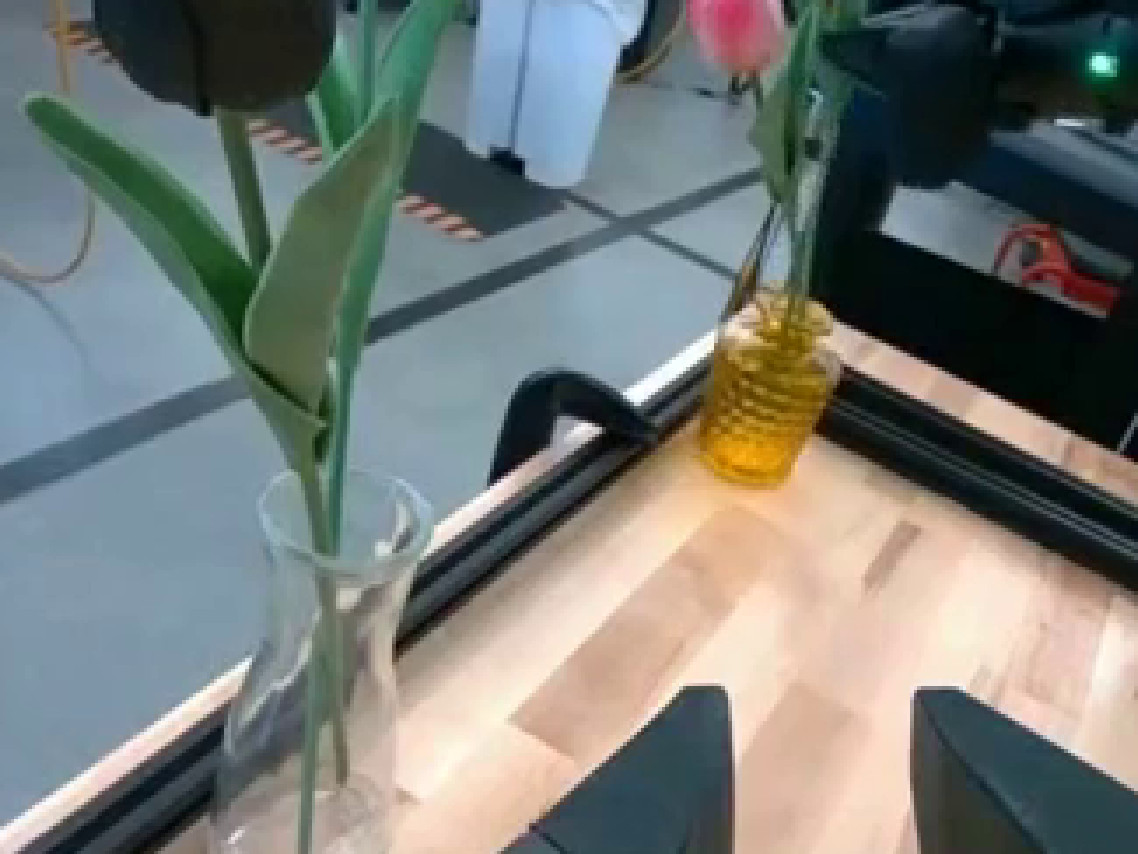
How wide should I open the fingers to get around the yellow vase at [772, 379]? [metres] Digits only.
0.065

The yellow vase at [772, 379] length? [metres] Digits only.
0.096

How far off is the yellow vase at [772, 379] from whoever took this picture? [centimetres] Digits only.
62.6

